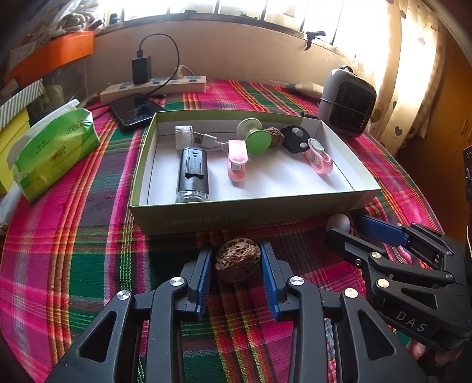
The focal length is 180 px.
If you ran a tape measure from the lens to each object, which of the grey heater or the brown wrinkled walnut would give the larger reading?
the grey heater
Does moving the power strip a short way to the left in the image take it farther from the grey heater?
yes
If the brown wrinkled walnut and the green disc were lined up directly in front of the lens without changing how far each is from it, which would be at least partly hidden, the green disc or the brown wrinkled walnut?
the green disc
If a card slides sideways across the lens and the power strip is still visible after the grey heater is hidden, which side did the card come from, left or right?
right
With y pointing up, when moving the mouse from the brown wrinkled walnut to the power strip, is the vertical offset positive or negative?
positive
